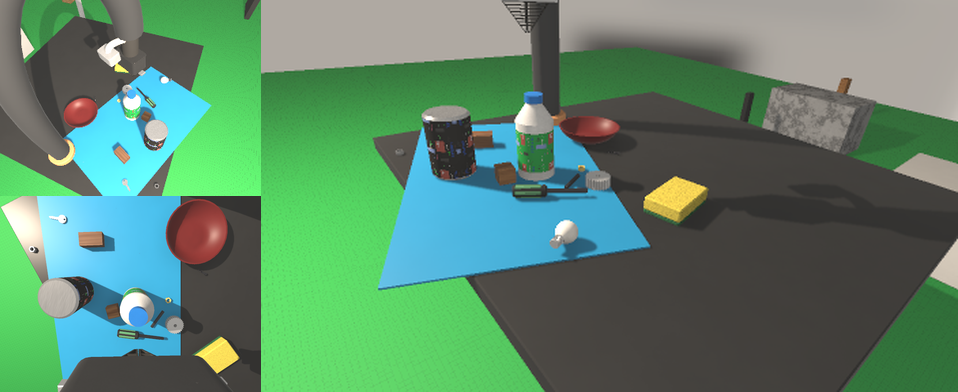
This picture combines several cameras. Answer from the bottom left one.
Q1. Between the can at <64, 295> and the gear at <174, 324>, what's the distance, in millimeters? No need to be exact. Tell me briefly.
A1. Close to 259 mm.

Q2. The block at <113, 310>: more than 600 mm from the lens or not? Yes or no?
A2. no

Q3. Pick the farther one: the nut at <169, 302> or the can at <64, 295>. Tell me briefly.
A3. That would be the nut.

